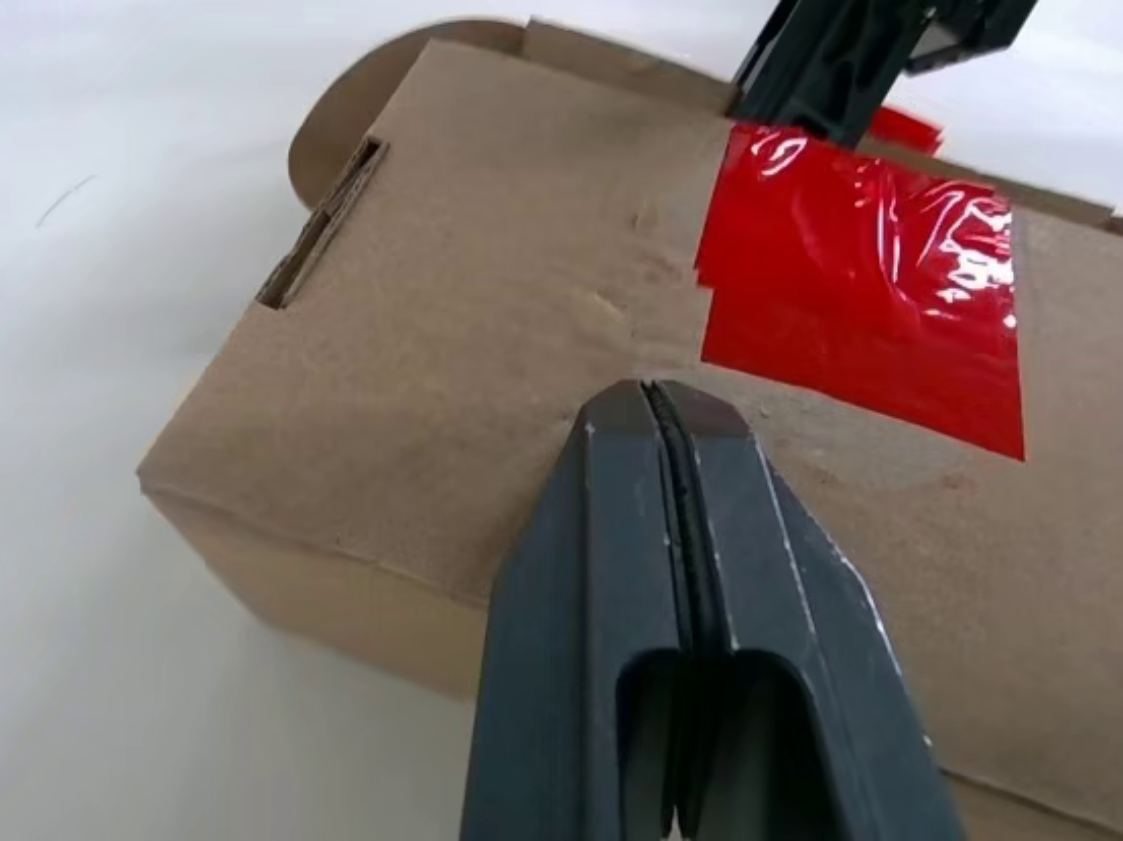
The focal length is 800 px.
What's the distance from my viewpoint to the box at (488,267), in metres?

0.114 m

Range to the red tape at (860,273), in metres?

0.120 m

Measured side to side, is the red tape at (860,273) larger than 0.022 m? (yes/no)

yes

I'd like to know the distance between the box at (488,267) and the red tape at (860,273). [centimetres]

5.5 cm

